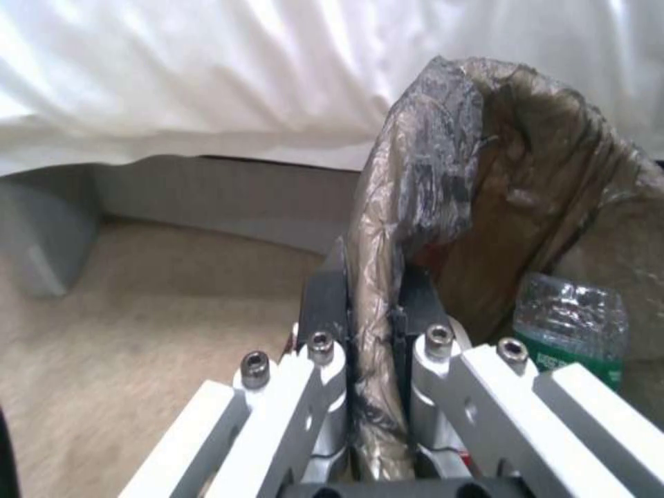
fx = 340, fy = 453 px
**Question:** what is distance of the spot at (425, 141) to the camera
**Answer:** 0.13 m

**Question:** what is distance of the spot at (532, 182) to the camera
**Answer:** 0.18 m

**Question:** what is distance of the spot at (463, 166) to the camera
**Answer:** 0.14 m

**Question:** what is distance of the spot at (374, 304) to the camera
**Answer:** 0.11 m

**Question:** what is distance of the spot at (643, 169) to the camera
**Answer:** 0.16 m

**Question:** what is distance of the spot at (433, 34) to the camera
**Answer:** 0.37 m

